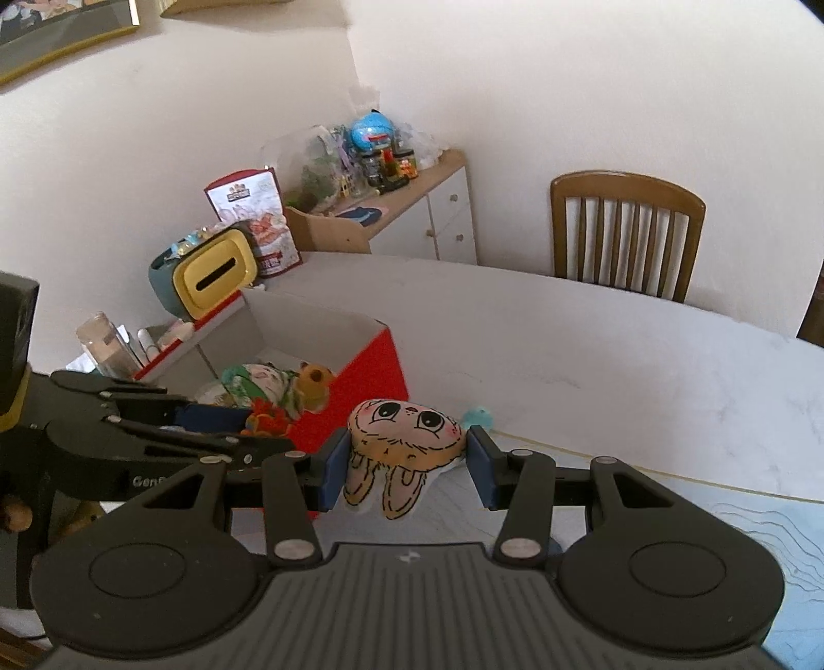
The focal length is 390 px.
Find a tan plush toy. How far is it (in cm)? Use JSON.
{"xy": [407, 440], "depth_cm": 11.6}
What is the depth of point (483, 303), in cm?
56.7
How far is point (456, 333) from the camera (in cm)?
52.6
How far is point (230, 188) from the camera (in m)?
0.672
